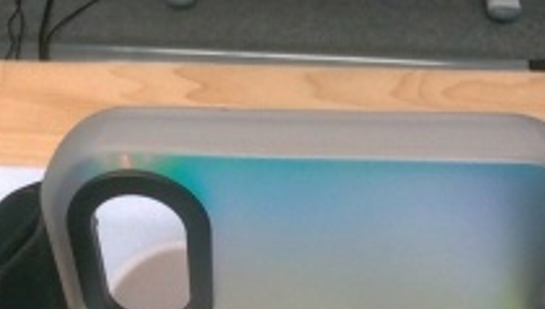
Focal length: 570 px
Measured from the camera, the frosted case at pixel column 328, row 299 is 7.6 cm away.
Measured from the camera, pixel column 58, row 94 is 33.4 cm away.
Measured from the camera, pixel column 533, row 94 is 33.8 cm away.
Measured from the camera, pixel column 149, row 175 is 6.5 cm away.
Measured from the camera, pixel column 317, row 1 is 140.0 cm away.
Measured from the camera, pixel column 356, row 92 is 33.5 cm away.
